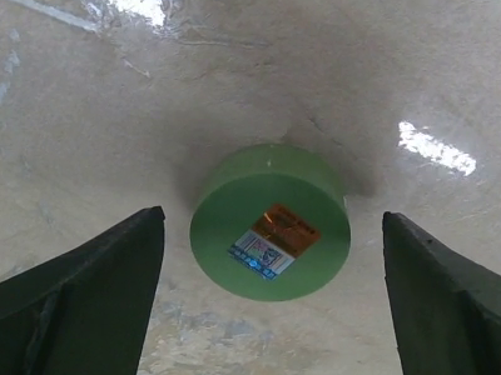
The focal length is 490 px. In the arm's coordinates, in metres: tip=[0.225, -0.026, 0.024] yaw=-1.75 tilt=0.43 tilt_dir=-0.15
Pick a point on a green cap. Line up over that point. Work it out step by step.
Green cap: at (269, 239)
Going straight down, the gripper lands at: (271, 223)
Error right in the picture ≈ 0.000 m
Error up in the picture ≈ -0.002 m
Picture right, in the arm's axes = (cos(yaw), sin(yaw)) = (cos(-1.75), sin(-1.75)) = (-0.178, -0.984)
Picture up, in the arm's axes = (-sin(yaw), cos(yaw)) = (0.984, -0.178)
Move = error right × picture right + error up × picture up = 0.000 × (-0.178, -0.984) + (-0.002) × (0.984, -0.178) = (-0.002, 0.000) m
New position = tip + move = (0.225, -0.026) + (-0.002, 0.000) = (0.223, -0.026) m
Length of the move = √((-0.002)² + 0.000²) = 0.002 m
Already lined up (within 0.02 m)? 0.002 < 0.02, so yes
